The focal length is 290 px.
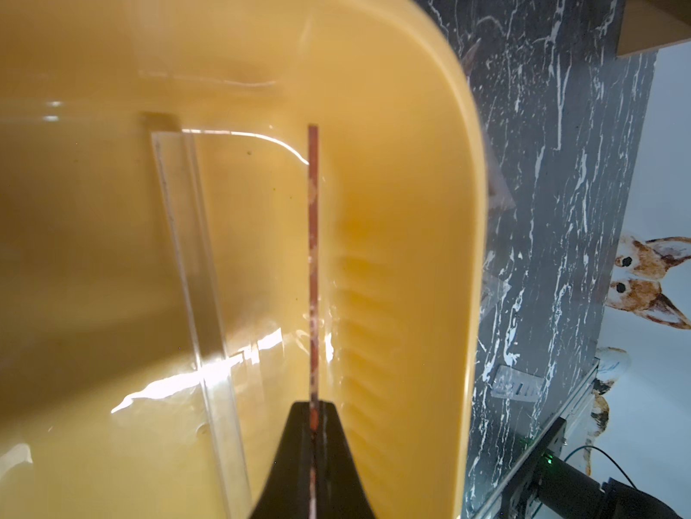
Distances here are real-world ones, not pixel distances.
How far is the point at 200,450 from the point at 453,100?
145mm

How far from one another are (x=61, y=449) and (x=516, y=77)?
317 millimetres

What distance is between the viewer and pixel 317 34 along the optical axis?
6.3 cm

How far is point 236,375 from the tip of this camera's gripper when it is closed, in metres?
0.042

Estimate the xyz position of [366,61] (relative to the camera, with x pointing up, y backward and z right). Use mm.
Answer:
(45, -70, 5)

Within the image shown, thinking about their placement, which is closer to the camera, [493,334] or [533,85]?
[533,85]

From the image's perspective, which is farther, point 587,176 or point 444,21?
point 587,176

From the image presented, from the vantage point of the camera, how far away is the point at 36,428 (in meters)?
0.077

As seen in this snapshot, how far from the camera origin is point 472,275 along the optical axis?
0.314 feet

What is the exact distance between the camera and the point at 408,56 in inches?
2.63

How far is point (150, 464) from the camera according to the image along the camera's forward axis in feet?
0.332

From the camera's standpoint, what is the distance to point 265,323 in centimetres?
12.2

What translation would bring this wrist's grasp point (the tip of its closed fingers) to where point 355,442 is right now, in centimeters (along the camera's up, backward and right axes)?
(-4.0, -5.8, 1.5)

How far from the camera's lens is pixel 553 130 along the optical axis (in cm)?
28.9

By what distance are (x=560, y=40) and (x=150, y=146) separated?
0.332m

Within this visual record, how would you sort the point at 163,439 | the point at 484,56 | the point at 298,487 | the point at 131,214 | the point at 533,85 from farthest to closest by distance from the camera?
the point at 533,85 → the point at 484,56 → the point at 163,439 → the point at 131,214 → the point at 298,487

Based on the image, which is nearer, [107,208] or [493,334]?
[107,208]

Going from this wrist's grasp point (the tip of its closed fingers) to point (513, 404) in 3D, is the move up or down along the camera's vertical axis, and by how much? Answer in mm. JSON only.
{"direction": "down", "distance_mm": 108}

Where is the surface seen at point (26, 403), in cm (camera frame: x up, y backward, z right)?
(-3.9, -7.5, -9.2)

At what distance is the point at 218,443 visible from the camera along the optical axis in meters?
0.118

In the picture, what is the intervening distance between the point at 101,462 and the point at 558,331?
497mm

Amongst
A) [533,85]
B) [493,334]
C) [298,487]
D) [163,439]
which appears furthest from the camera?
[493,334]

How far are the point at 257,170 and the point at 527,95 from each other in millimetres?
241

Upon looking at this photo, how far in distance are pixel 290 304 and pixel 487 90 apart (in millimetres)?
190

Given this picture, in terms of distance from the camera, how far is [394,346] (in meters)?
0.123

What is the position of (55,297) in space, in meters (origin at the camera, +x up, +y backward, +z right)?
(-0.010, -0.075, -0.083)

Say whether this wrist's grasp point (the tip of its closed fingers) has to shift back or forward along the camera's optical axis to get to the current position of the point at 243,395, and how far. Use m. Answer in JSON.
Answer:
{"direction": "forward", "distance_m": 0.026}
